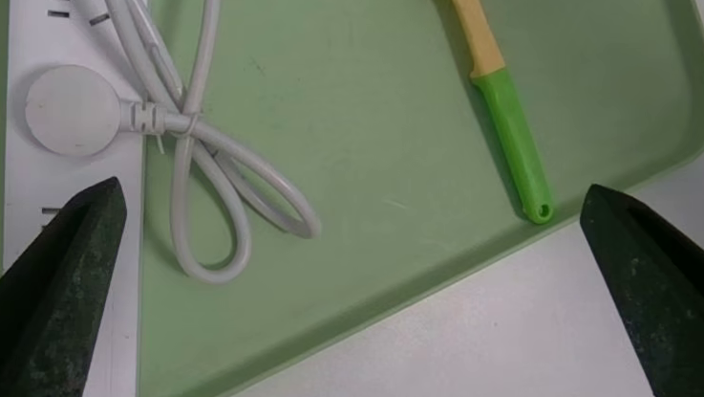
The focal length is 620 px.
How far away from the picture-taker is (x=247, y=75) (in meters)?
0.272

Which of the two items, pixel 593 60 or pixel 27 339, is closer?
pixel 27 339

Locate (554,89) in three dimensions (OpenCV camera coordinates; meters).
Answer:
(0.101, -0.054, 0.319)

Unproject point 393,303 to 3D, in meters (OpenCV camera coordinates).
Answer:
(0.019, 0.049, 0.287)

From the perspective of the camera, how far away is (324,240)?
0.922ft

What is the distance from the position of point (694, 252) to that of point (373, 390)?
21.0cm

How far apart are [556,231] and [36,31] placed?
25.4 cm

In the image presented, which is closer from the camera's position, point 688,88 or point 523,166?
point 523,166

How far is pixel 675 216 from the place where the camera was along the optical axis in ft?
1.127

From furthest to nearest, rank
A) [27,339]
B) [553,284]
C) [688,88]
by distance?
[688,88]
[553,284]
[27,339]

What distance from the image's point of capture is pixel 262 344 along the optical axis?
0.272 m

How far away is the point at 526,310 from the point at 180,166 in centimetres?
18.8

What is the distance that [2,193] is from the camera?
0.239m

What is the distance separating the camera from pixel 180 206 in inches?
9.14

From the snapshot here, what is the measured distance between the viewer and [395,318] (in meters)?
0.294

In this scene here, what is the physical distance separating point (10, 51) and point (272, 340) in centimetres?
15.8

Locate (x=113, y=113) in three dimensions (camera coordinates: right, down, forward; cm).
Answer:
(-8.3, -3.0, 20.9)

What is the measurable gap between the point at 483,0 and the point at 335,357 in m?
0.185

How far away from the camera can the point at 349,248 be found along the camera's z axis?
285 millimetres

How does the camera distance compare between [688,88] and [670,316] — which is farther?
[688,88]

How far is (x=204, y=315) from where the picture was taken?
264mm

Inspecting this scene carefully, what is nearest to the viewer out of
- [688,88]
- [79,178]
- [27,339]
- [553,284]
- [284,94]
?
[27,339]

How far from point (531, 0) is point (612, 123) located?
0.076 m
